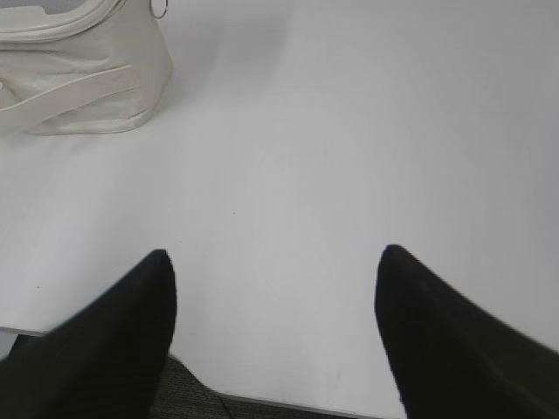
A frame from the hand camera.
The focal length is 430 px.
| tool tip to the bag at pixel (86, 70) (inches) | 13 |
